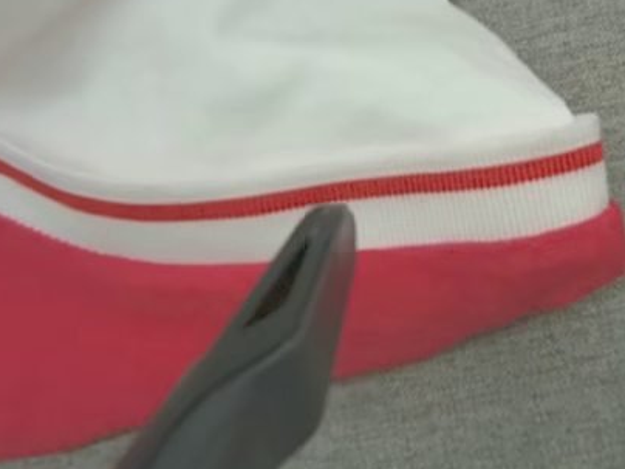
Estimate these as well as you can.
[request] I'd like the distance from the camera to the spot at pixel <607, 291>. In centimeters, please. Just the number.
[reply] 13.9
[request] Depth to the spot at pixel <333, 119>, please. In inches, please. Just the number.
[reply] 5.4
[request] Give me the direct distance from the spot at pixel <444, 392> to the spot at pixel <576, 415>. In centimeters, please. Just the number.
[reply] 2.5
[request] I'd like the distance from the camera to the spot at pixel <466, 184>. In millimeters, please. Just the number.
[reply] 123
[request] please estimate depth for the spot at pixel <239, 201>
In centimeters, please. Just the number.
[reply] 13.7
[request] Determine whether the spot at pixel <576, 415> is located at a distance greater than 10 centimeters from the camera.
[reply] Yes
